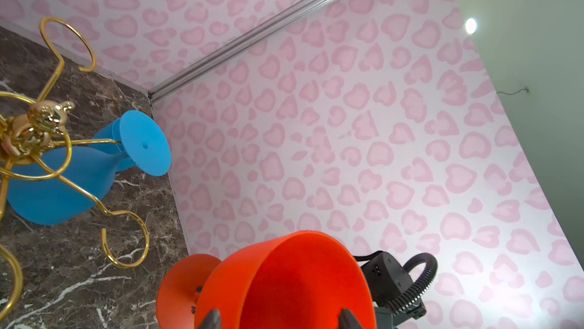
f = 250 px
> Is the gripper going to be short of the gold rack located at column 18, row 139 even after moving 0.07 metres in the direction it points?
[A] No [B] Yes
[B]
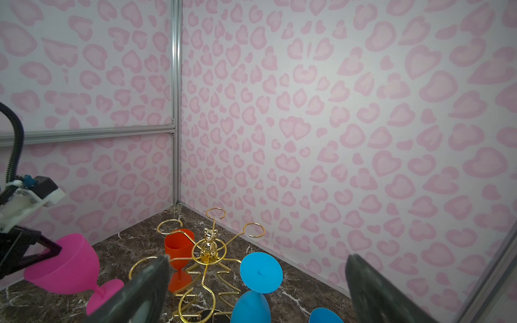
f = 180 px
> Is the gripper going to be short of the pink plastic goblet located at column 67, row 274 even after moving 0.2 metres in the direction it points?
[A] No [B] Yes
[A]
